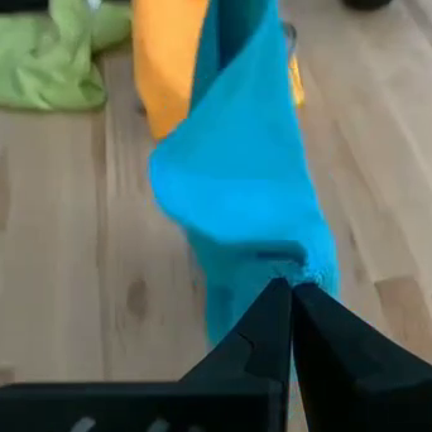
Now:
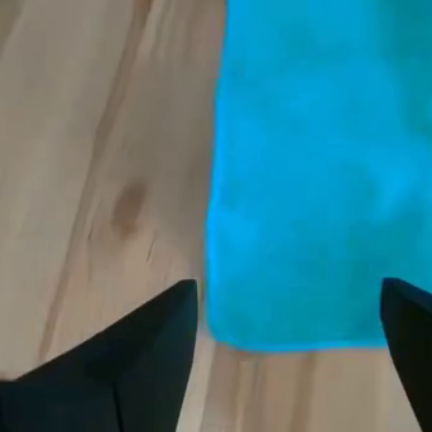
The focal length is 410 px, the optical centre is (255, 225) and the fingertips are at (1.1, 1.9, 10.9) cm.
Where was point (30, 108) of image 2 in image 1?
[41, 255]
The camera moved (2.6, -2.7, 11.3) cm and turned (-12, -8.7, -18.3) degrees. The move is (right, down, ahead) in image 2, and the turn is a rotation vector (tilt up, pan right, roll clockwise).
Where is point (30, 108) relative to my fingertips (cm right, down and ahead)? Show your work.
Match in image 1: (41, 255)
Lens distortion: small
With the camera's turn undone = (41, 255) rotated by (12, 8.7, 18.3) degrees = (125, 114)
Disparity in x = 125 - 30 = 95 px
Pixels from centre = 125 - 255 = -130 px
Depth = (focal length · move right - pixels from centre · move ahead) / disparity = (410 · 2.6 - (-130) · 11.3) / 95 = (1066 - (-1469)) / 95 = 2535 / 95 = 26.7 cm
Right of the camera ≈ -14.8 cm
Down from the camera ≈ -7.7 cm
Offset = (right, down, depth) - fingertips = (-14.8, -7.7, 26.7) - (1.1, 1.9, 10.9) = (-15.9, -9.6, 15.8) cm
If I closed now, would that point be between the fingertips? no
